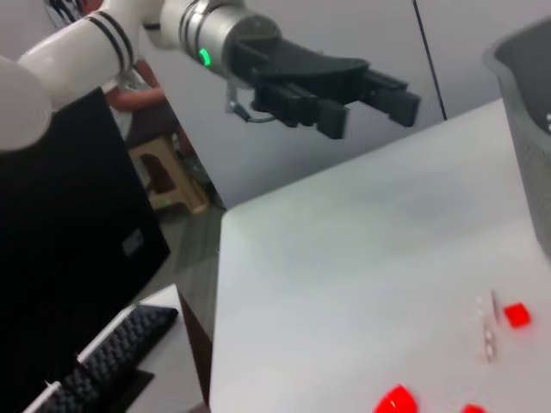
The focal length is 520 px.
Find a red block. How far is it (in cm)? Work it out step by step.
Position in the image: (517, 314)
Endpoints: (512, 305), (523, 325)
Span in pixels = sqrt((523 - 512)^2 + (325 - 305)^2) = 23 px
Real span: about 1.8 cm
Depth = focal length * real span / span in pixels = 520 * 1.8 / 23 = 40.7 cm
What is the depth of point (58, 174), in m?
0.771
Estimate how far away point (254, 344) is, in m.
0.535
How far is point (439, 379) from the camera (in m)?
0.410
